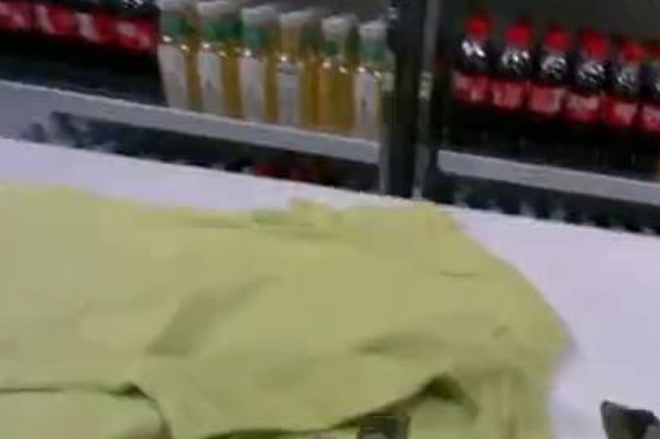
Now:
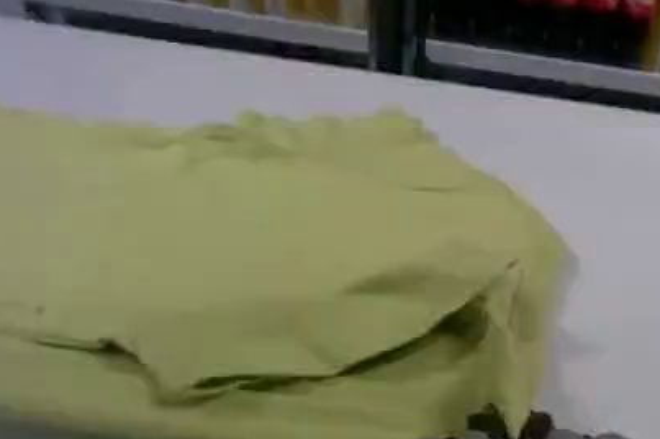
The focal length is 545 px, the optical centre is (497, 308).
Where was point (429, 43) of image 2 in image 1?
[442, 154]
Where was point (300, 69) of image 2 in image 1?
[296, 192]
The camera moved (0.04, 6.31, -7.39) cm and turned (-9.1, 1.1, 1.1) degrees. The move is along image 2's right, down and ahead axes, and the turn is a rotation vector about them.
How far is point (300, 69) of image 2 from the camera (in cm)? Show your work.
In image 1: (296, 192)
Lens distortion: small
Without the rotation = (296, 192) rotated by (9.1, -1.1, -1.1) degrees = (271, 101)
Disparity in y = 101 - 69 = 32 px
Pixels from centre = 101 - 308 = -207 px
Depth = (focal length * move down - pixels from centre * move ahead) / disparity = (545 * 6.31 - (-207) * (-7.39)) / 32 = (3438.95 - 1529.73) / 32 = 1909.22 / 32 = 59.7 cm
